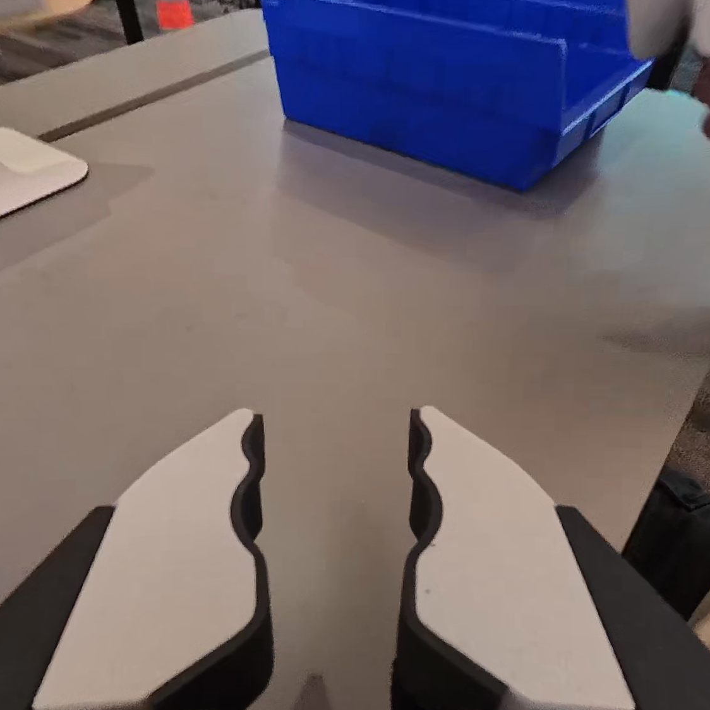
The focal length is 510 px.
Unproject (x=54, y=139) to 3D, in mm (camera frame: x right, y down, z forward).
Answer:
(-290, -197, 532)

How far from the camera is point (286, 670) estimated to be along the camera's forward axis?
172 mm

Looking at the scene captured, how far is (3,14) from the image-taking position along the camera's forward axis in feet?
1.208

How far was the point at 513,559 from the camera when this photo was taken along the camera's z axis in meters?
0.077

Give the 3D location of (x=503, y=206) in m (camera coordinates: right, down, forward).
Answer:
(0.117, -0.109, 0.436)

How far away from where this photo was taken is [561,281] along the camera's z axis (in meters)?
0.362

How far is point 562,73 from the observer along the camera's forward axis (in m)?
0.383

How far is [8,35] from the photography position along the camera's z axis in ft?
11.390

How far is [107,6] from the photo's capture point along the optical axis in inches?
155.84

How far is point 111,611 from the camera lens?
6.6 centimetres

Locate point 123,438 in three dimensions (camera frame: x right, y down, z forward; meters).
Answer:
(-0.119, 0.045, 0.256)

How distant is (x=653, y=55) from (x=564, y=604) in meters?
0.346

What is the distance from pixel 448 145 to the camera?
1.533 feet

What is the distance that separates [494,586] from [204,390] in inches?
9.32
